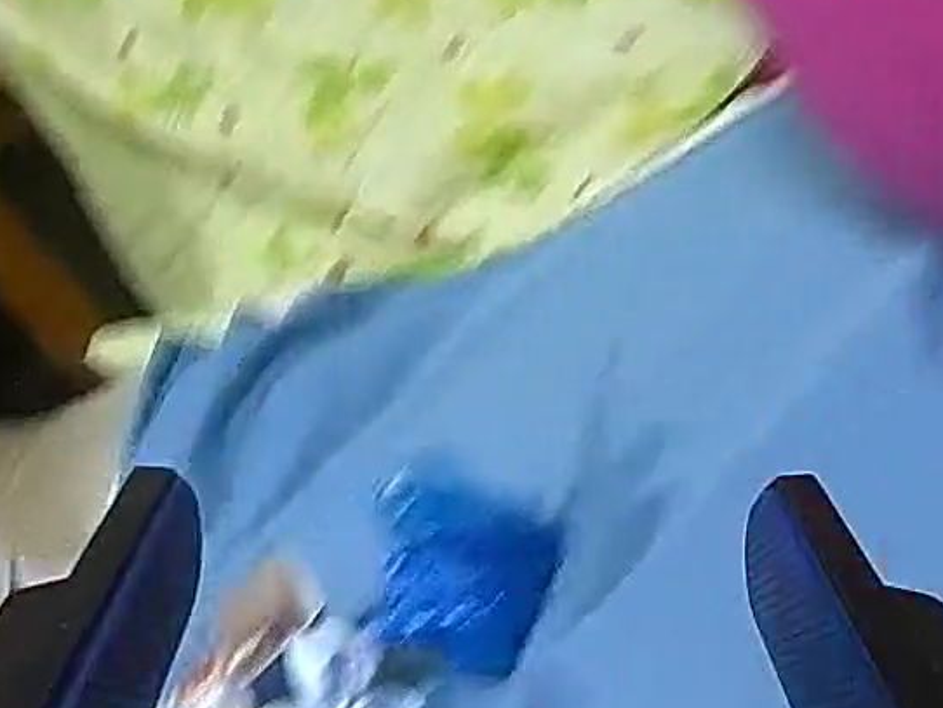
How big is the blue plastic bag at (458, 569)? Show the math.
True size ≈ 7.4 cm
Opposite edges: (390, 544), (543, 601)
Size in pixels = √((543 − 390)² + (601 − 544)²) = 163 px
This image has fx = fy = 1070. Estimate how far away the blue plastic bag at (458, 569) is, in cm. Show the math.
Depth = focal length × true size / size in pixels = 1070 × 7.4 / 163 = 48.6 cm
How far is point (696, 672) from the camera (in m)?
0.380
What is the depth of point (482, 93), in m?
1.040
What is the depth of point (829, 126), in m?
0.525
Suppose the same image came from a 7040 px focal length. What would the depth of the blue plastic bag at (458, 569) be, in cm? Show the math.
Depth = focal length × true size / size in pixels = 7040 × 7.4 / 163 = 319.6 cm
